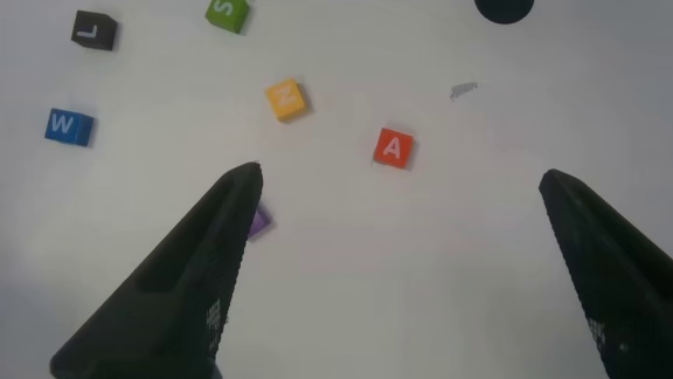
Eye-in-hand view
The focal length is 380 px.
Q1. Does moving the yellow tile at pixel (x=284, y=95) a short way to the left in the image take it farther from the block at pixel (x=95, y=27)?
A1. no

Q2. If you're looking at the yellow tile at pixel (x=284, y=95) in the image and want to look at the block at pixel (x=95, y=27) next, which way do you shift your gaze, left or right?
A2. left

